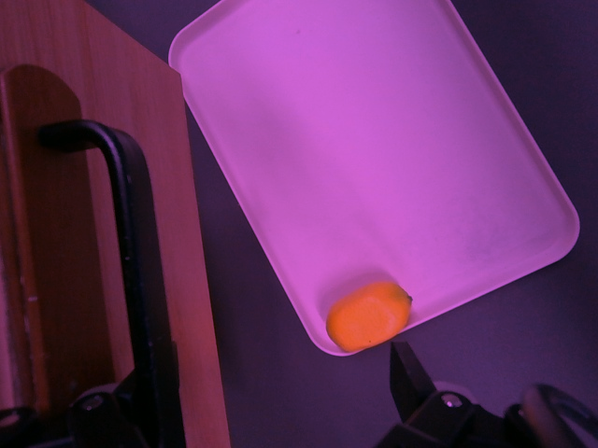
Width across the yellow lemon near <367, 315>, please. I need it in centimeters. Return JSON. {"answer_cm": 5.2}
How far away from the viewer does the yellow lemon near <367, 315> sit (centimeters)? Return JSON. {"answer_cm": 31.9}
